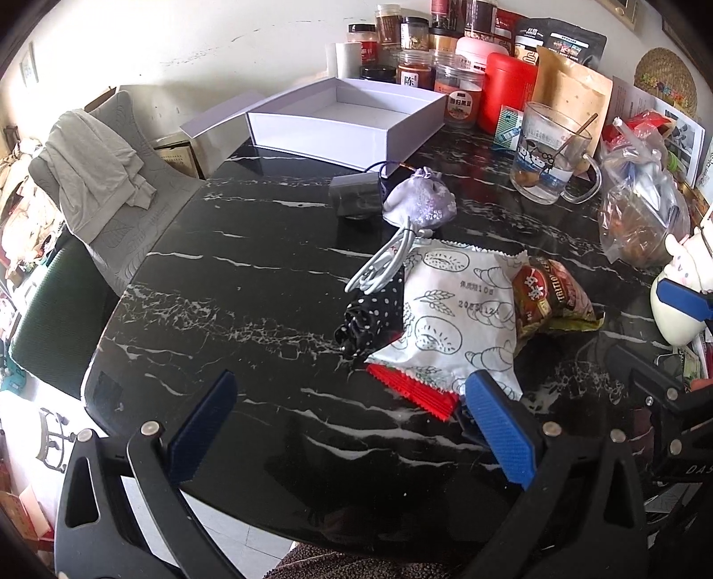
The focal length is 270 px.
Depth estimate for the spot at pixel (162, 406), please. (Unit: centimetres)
Approximately 16.7 centimetres.
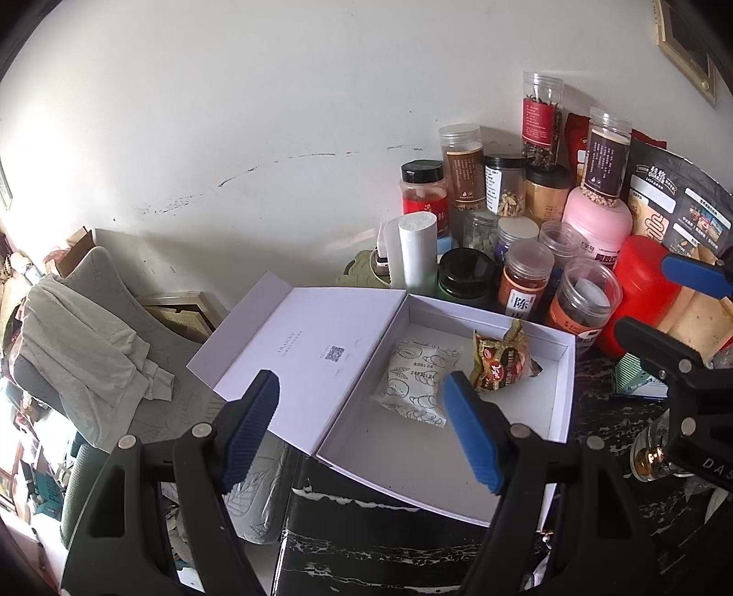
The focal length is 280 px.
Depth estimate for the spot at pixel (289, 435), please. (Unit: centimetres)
Approximately 26.3 centimetres.
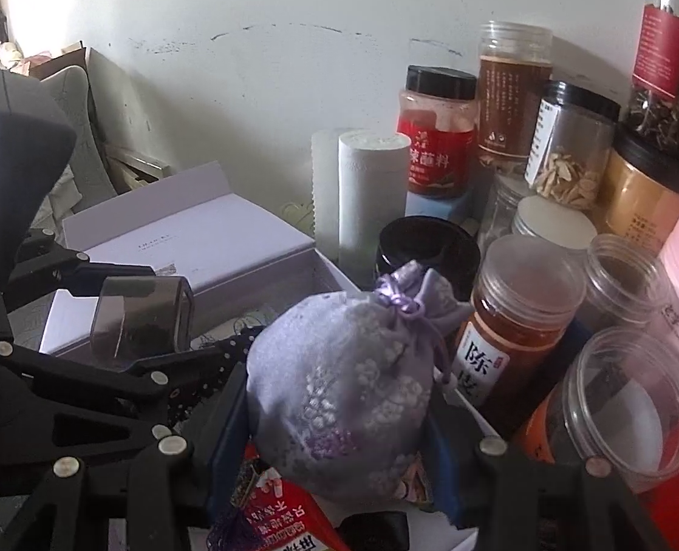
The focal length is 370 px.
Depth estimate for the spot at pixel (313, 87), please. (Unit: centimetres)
Approximately 44.2 centimetres.
